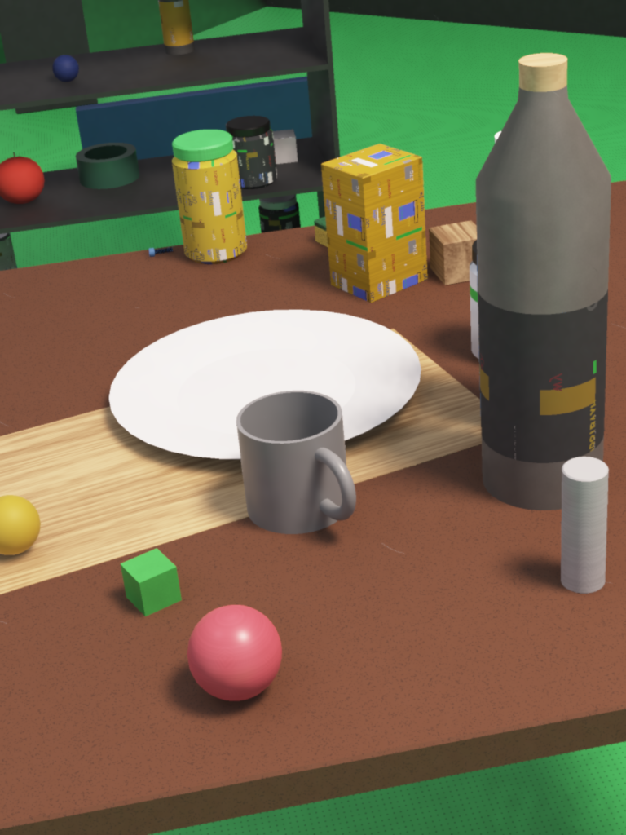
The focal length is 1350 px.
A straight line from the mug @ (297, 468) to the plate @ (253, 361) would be 275 millimetres long.
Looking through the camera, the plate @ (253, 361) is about 1198 millimetres away.
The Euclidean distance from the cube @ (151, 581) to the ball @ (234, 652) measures 124 millimetres.
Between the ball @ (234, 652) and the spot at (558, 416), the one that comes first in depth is the ball @ (234, 652).
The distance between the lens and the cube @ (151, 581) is 890 millimetres.
